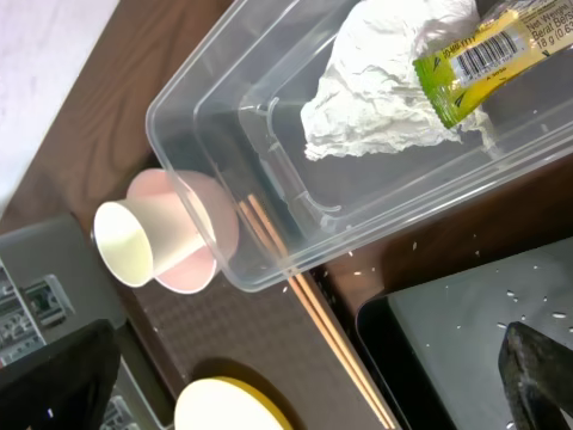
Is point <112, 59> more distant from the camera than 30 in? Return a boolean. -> False
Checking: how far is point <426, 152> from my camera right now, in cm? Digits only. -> 25.0
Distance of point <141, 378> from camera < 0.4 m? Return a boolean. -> False
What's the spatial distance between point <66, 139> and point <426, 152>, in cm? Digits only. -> 45.7
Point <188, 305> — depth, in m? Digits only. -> 0.457
